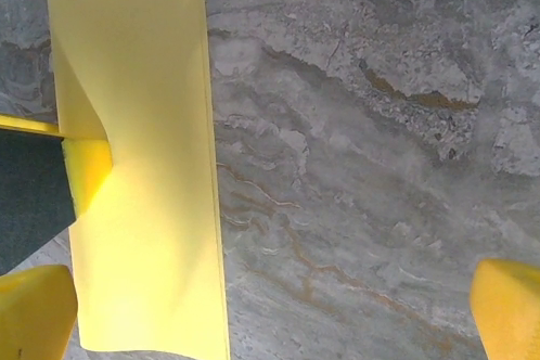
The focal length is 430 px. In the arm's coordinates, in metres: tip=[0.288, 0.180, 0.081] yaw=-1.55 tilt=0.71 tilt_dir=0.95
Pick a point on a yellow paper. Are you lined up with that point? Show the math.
Yellow paper: pixel (129, 30)
Going straight down, the gripper lands at: (381, 216)
Offset right in the image ≈ -0.126 m
Offset up in the image ≈ 0.079 m
Image right, in the arm's axes = (cos(yaw), sin(yaw)) = (cos(-1.55), sin(-1.55)) = (0.021, -1.000)
Image up, in the arm's axes = (-sin(yaw), cos(yaw)) = (1.000, 0.021)
Move = offset right × image right + offset up × image up = -0.126 × (0.021, -1.000) + 0.079 × (1.000, 0.021) = (0.076, 0.128) m
Target = tip + move = (0.288, 0.180) + (0.076, 0.128) = (0.364, 0.308) m
Distance to move = √(0.076² + 0.128²) = 0.149 m
Lined up (within 0.02 m)? 0.149 ≥ 0.02, so no
